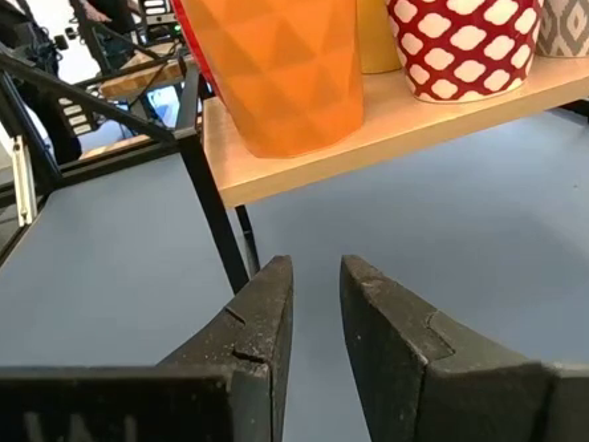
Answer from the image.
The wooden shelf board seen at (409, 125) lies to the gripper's right.
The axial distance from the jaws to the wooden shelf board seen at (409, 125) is 13 centimeters.
